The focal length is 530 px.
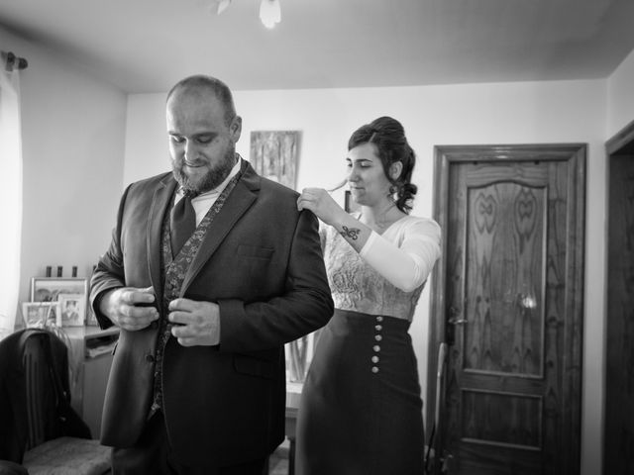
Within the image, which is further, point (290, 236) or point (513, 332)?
point (513, 332)

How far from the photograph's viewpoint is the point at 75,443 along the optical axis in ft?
8.35

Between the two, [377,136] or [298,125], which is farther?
[298,125]

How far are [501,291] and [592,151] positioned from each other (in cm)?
121

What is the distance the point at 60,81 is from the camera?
3838 mm

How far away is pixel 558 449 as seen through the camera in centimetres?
389

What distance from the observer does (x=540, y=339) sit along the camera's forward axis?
398 cm

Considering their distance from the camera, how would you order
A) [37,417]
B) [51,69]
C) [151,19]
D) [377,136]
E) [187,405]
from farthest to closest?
[51,69] → [151,19] → [37,417] → [377,136] → [187,405]

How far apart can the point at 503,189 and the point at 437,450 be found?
6.70 ft

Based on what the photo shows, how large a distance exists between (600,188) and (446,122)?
3.98ft

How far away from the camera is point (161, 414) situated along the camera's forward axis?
1.25 m

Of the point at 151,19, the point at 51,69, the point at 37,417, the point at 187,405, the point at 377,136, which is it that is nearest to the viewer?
the point at 187,405

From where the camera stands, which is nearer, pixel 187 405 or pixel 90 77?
pixel 187 405

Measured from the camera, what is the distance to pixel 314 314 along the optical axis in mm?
1255

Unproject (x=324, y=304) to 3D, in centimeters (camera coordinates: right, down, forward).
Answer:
(2, 16, 129)

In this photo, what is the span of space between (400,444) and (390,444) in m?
0.03

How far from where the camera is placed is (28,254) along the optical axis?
3.59 meters

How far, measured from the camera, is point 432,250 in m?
1.73

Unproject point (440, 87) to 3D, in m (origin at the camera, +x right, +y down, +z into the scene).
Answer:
(0.96, -1.16, 4.12)

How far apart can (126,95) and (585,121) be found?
3.78 metres

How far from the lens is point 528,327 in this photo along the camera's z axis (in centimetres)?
401

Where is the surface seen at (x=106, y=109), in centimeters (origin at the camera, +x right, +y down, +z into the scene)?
(-175, -107, 442)

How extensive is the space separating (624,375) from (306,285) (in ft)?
10.5
